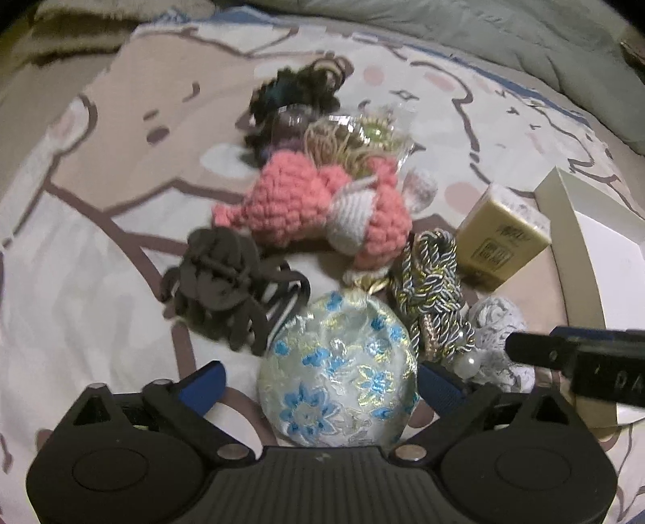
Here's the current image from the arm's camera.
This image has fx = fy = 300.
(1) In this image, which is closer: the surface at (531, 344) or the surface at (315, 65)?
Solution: surface at (531, 344)
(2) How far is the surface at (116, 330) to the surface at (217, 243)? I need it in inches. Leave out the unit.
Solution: 3.8
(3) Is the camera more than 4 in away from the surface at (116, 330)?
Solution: Yes.
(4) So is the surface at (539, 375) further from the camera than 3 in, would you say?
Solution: Yes.
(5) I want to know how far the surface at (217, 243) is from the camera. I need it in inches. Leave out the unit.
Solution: 6.3
